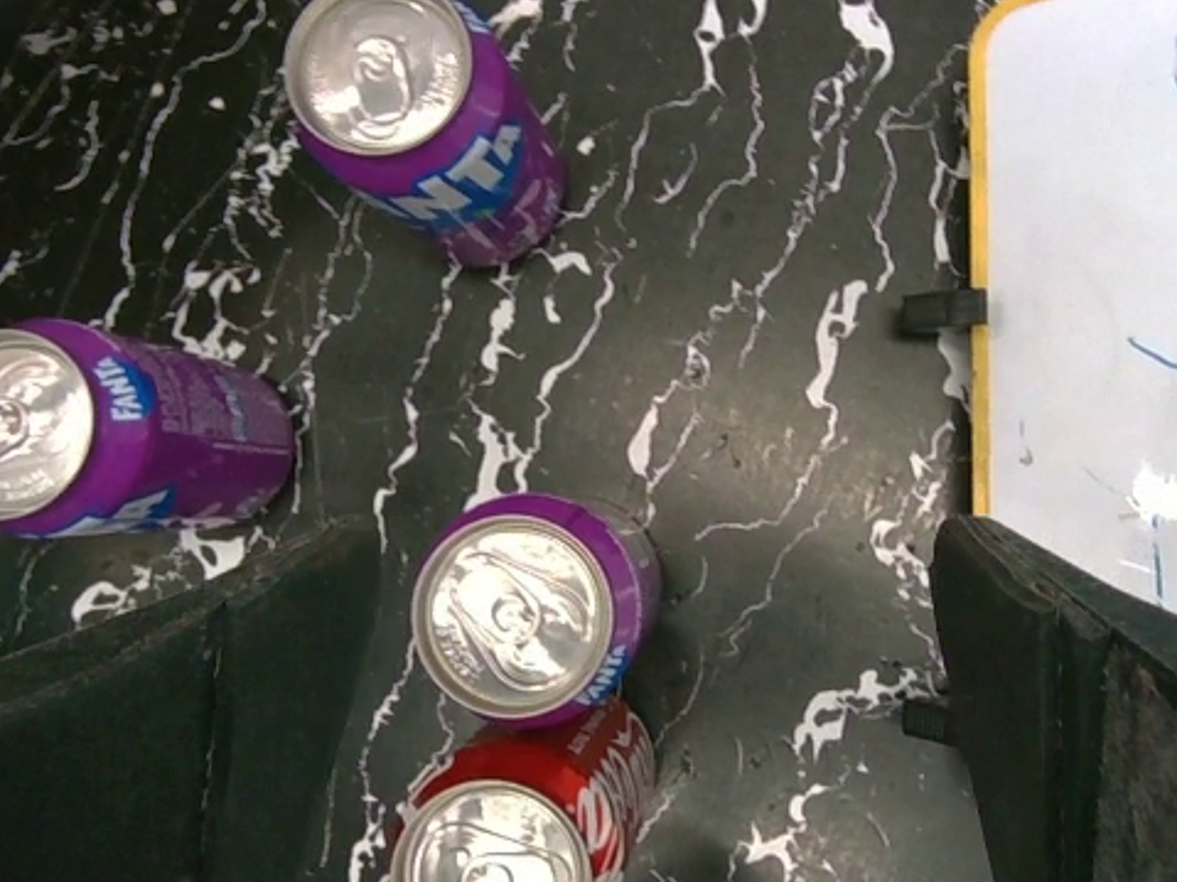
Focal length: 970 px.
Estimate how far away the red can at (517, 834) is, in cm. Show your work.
Physical span ≈ 6.0 cm
Opposite edges: (410, 803), (622, 866)
Span in the image = sqrt((622 - 410)^2 + (866 - 803)^2) = 221 px
Distance from the camera = focal length * physical span / span in the image = 970 * 6.0 / 221 = 26.3 cm
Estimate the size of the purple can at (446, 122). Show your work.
Physical span ≈ 11.2 cm
Opposite edges: (297, 18), (559, 202)
Span in the image = sqrt((559 - 297)^2 + (202 - 18)^2) = 320 px
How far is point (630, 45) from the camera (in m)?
0.391
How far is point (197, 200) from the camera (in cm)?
39.3
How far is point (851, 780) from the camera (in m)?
0.362
